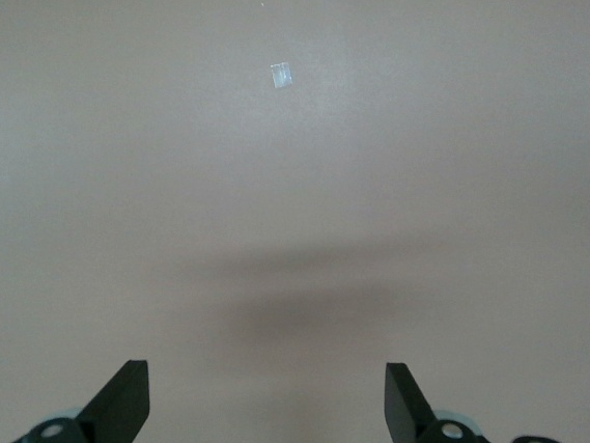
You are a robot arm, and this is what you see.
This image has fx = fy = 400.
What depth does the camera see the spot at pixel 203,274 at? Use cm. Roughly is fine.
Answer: 59 cm
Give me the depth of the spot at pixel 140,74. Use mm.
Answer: 545 mm
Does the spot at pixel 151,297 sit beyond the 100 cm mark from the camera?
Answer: no
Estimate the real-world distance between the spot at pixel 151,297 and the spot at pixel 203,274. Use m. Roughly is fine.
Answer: 0.09 m
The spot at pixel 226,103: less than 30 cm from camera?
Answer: no
